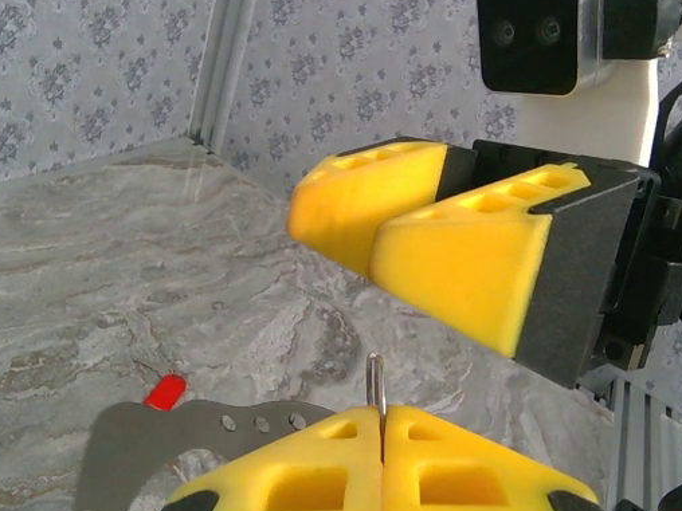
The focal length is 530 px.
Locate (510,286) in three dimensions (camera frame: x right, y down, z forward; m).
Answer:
(0.038, 0.007, 0.116)

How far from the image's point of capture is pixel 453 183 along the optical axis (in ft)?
0.605

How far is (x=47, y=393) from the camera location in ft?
1.403

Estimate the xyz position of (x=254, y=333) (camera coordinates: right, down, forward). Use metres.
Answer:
(-0.088, 0.080, 0.549)

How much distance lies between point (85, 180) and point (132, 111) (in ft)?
0.464

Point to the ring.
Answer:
[376, 399]

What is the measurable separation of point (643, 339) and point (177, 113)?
79.4 centimetres

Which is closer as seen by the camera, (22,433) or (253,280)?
(22,433)

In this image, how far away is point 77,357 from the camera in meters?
0.462

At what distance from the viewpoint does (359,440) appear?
0.254ft

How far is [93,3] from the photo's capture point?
1.983 feet

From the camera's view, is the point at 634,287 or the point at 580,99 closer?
the point at 634,287

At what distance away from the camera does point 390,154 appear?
0.562 feet

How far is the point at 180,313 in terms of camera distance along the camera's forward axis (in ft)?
1.764

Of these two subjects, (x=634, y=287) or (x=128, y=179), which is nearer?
(x=634, y=287)

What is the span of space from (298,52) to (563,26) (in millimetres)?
658

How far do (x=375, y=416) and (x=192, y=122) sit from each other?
0.851 m

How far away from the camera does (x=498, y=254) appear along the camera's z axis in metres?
0.115
